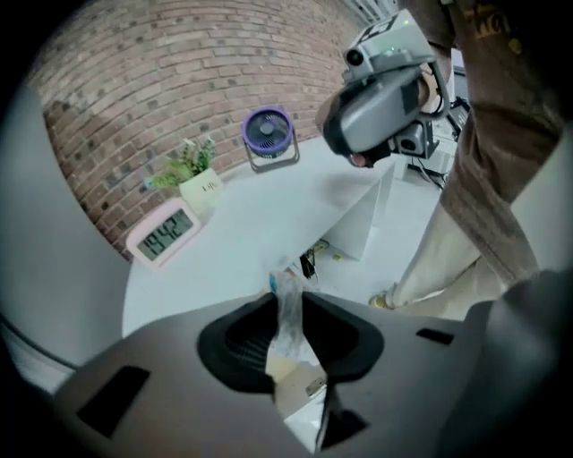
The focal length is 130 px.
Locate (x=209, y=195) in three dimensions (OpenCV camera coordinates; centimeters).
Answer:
(-21.9, -9.2, 33.7)

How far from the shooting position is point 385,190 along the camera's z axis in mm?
871

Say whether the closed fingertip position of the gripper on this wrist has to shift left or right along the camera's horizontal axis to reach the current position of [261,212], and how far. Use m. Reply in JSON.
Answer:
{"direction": "left", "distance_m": 0.059}

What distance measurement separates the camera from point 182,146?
0.42 m

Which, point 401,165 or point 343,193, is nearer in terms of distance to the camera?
point 343,193

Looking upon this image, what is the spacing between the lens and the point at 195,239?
23.3cm

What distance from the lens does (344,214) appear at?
0.689ft

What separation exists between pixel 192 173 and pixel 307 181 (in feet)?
1.02

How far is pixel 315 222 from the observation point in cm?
20.9

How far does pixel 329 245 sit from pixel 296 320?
41.01 inches

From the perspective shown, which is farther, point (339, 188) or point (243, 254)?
point (339, 188)

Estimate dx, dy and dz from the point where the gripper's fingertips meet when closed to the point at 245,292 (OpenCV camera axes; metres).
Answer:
(-0.058, 0.021, 0.037)

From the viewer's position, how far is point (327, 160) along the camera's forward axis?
0.41m

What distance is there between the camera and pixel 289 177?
0.35m

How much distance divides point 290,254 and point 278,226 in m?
0.06

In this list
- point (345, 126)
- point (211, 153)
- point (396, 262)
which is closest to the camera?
point (345, 126)

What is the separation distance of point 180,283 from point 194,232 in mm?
107

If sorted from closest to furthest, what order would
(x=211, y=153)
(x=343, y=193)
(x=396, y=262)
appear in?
1. (x=343, y=193)
2. (x=211, y=153)
3. (x=396, y=262)

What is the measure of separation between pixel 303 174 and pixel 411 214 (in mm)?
1473

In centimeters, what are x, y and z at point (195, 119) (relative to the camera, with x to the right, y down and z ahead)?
(-38.8, -45.8, 40.7)

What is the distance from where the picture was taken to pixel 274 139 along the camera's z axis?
362mm

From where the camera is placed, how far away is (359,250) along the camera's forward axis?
34.66 inches

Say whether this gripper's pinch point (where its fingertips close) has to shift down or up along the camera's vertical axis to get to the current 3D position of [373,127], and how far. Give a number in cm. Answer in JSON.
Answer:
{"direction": "up", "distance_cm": 11.2}

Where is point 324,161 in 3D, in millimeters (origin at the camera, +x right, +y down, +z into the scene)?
(116, -217, 403)

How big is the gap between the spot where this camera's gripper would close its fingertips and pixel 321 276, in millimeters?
873

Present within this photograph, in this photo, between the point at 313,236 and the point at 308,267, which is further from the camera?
the point at 308,267

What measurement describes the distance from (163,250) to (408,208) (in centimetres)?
185.4
